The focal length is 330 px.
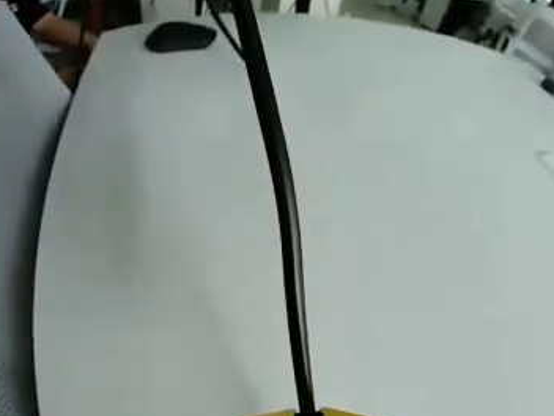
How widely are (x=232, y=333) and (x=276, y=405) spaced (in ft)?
0.154

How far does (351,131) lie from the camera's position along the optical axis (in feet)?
1.031

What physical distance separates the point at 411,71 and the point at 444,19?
365.8 centimetres

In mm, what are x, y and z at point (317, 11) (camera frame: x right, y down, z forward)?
(219, -1181, 1746)

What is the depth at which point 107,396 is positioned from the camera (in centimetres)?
14.1

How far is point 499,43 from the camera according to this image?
99.45 inches

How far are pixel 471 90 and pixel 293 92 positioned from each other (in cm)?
32.1

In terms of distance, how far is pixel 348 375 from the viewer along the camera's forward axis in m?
0.164

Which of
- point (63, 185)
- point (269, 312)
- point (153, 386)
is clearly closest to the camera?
point (153, 386)

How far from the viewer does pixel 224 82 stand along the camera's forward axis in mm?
355

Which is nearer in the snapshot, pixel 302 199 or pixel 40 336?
pixel 40 336

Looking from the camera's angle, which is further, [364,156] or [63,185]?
[364,156]

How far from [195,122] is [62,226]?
15.1cm

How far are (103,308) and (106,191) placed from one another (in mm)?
97

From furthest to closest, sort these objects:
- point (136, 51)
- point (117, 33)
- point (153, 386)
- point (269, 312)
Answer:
point (117, 33) → point (136, 51) → point (269, 312) → point (153, 386)

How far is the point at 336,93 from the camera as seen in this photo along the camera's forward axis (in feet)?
1.192

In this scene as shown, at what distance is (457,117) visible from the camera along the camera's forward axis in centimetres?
38.0

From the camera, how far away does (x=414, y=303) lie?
198 mm

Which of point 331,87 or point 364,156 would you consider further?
point 331,87

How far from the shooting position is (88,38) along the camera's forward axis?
32.76 inches

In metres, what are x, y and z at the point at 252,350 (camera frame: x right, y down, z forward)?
(-0.014, 0.076, 0.169)

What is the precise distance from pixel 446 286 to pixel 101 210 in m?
0.253

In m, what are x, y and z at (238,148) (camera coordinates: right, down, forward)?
(-0.032, -0.050, 0.278)
